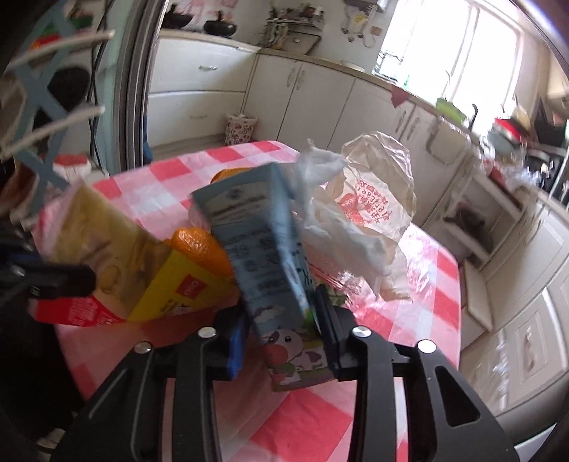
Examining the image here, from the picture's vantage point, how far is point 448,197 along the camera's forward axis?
2.976ft

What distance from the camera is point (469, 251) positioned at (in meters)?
0.82

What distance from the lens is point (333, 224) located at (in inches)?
4.50

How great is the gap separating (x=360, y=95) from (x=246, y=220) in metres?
1.27

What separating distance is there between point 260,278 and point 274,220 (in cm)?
2.5

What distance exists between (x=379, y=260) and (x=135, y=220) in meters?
0.23

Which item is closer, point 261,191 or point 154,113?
point 261,191

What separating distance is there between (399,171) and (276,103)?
1.41 m

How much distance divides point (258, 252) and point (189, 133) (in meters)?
1.45

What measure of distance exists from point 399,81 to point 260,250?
1884 mm

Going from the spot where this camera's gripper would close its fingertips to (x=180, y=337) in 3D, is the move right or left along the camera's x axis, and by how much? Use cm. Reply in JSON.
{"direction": "left", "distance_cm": 7.5}

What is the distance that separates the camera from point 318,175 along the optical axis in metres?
0.11

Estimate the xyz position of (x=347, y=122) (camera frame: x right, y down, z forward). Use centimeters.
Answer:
(36.4, -67.3, 110.6)

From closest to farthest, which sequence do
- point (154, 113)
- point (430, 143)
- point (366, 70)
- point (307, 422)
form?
point (307, 422) → point (430, 143) → point (154, 113) → point (366, 70)

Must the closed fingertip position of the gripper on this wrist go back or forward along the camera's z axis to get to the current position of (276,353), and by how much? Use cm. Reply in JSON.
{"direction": "back", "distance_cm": 3.4}

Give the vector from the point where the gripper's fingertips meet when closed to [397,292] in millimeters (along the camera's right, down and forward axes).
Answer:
(77, 1, 5)

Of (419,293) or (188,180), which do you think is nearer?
(419,293)

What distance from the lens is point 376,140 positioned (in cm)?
16.2

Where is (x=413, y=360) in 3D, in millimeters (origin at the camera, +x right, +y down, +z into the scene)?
(47, 45, 61)

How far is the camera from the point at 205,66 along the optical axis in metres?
0.94

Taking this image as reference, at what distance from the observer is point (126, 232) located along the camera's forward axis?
91 mm

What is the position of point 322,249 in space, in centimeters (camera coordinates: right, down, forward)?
(2.1, 0.6, 11.8)

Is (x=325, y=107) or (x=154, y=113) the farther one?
(x=325, y=107)

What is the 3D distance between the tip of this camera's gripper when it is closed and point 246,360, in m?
0.06

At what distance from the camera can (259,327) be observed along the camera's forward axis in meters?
0.09

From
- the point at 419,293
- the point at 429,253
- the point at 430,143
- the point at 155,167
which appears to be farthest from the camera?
the point at 430,143

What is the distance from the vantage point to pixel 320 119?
1.19 m
